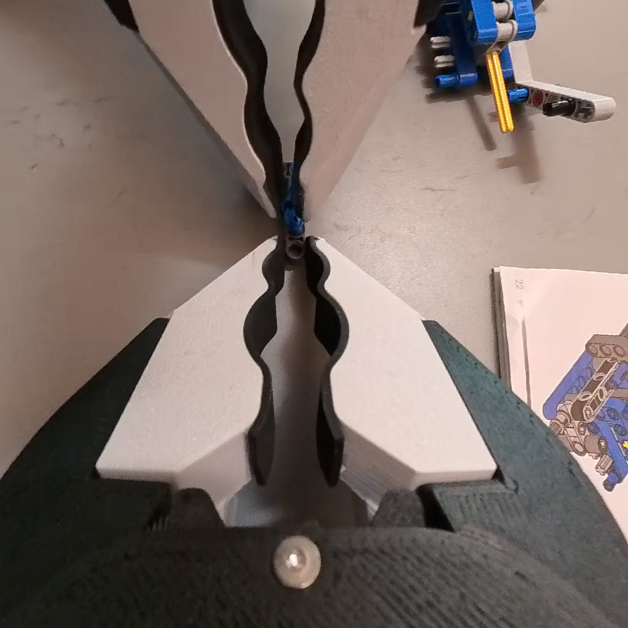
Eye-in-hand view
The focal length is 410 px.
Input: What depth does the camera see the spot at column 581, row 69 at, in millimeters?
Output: That's 176 mm.
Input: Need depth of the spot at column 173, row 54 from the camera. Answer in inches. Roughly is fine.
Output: Approximately 3 in.
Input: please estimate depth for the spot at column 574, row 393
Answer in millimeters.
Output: Roughly 146 mm from the viewpoint.
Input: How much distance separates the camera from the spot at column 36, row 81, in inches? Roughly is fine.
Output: It's 6 in away.
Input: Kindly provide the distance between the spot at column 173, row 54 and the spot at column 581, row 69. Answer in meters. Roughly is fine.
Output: approx 0.18 m
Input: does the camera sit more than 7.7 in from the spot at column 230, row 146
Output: nope
